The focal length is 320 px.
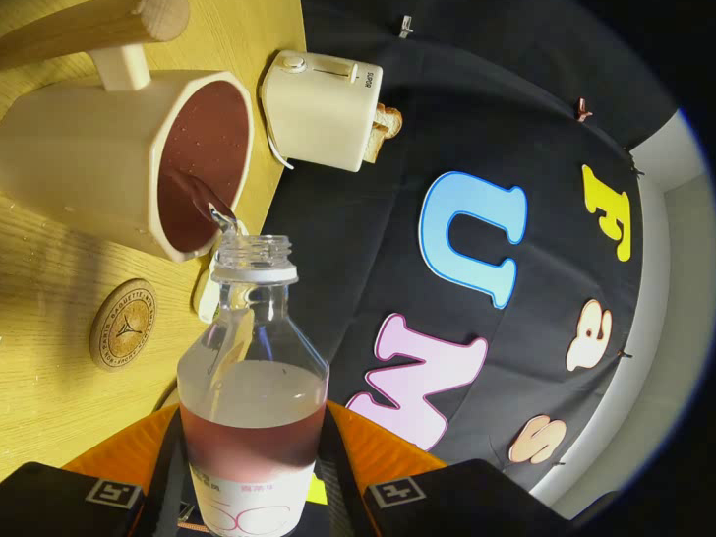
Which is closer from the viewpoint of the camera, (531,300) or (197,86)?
(197,86)

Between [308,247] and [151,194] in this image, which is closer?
[151,194]

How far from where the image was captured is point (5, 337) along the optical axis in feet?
0.291

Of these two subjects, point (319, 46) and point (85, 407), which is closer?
point (85, 407)

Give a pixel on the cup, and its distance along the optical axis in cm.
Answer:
[128, 158], 7.2 cm

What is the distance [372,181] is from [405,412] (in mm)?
609

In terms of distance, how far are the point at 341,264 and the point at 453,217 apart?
29.9cm

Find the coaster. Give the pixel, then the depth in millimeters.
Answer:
(123, 324), 201 millimeters

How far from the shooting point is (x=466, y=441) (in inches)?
28.38

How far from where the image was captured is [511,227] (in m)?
0.767

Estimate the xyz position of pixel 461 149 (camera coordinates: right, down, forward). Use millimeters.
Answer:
(295, -347, 772)

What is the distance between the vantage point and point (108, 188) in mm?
76

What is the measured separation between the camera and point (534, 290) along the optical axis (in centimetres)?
77.1

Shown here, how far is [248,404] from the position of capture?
0.302 ft

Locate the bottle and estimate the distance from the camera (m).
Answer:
(253,399), 0.093 m

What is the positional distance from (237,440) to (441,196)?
740mm

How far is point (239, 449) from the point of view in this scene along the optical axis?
0.297 feet

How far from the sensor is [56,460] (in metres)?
0.123

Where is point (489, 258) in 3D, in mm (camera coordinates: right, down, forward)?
(327, -29, 746)

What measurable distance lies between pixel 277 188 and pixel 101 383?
0.583 metres
